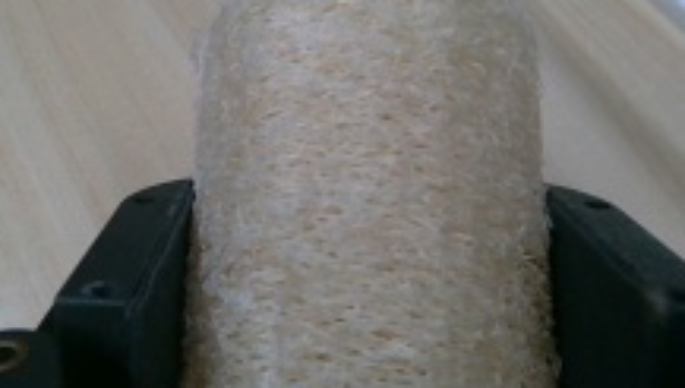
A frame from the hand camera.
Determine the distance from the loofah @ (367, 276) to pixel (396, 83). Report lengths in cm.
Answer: Around 1.9 cm.
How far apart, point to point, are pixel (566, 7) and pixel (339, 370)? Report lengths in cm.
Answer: Around 14.6 cm.
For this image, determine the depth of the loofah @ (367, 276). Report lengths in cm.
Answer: Around 6.4 cm.
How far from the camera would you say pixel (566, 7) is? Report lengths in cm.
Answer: Around 18.0 cm.
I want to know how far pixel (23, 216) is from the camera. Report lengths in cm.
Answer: Around 15.0 cm.
